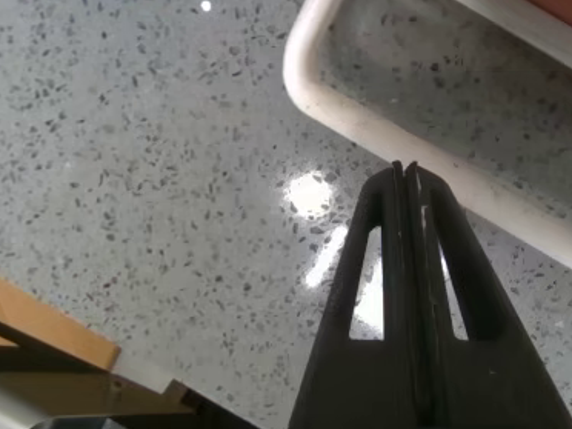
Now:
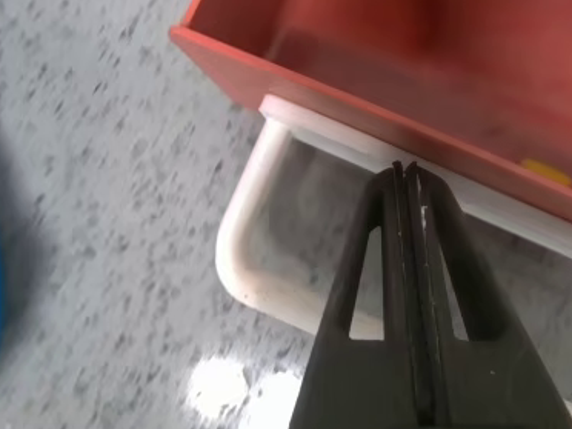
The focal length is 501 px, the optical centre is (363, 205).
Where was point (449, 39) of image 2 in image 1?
out of view
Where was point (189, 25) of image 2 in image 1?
out of view
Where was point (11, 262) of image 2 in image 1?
out of view
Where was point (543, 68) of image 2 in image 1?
out of view
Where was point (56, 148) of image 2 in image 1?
out of view
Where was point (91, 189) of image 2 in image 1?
out of view
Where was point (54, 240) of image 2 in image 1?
out of view
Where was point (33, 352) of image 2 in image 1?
out of view
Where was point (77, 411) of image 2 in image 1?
out of view
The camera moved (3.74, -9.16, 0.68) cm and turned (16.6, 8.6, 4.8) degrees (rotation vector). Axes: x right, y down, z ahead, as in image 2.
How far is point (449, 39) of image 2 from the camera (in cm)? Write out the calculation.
Same point in image 1: out of view, so can't triangulate
Estimated depth ~ 16.8 cm
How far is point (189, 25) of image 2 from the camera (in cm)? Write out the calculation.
Same point in image 1: out of view, so can't triangulate
Estimated depth ~ 11.1 cm
